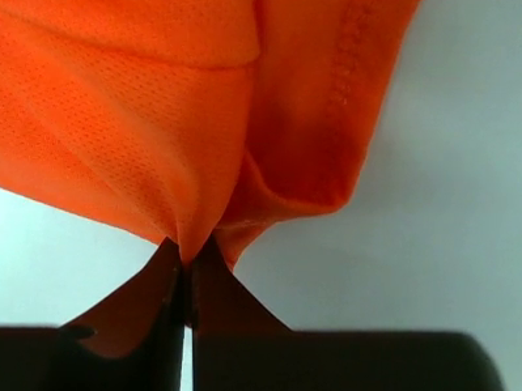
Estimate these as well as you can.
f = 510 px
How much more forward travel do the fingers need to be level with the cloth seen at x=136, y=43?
0.5 in
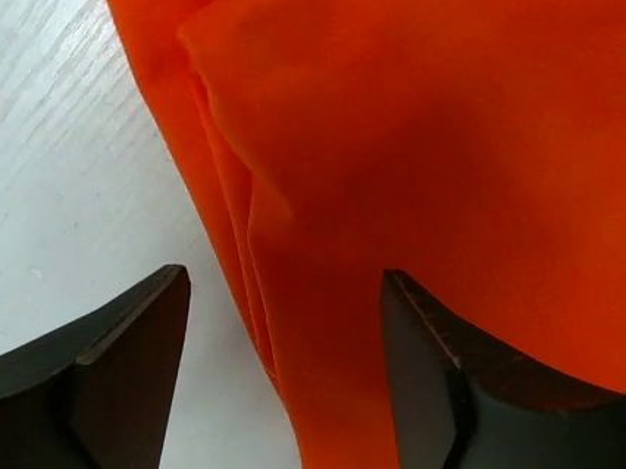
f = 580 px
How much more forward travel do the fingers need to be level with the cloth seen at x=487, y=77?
1.9 in
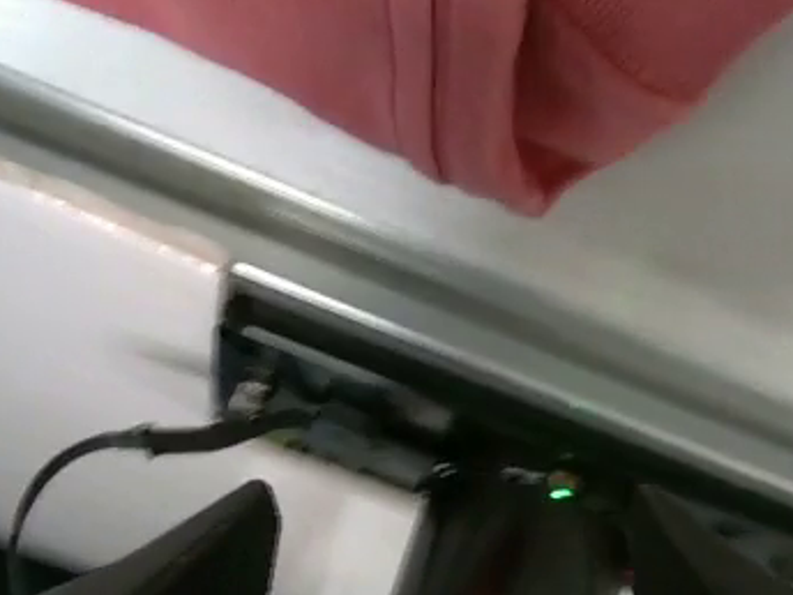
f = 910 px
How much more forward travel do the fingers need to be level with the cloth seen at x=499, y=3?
1.1 in
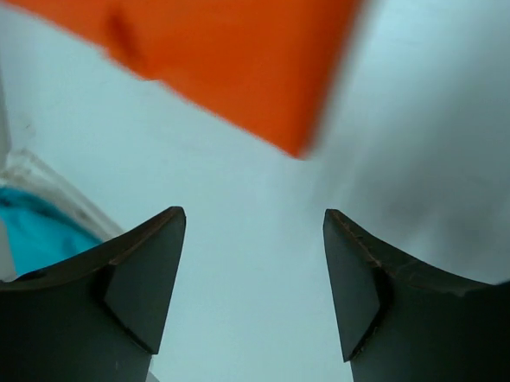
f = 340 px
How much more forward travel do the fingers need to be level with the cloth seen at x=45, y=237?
3.8 in
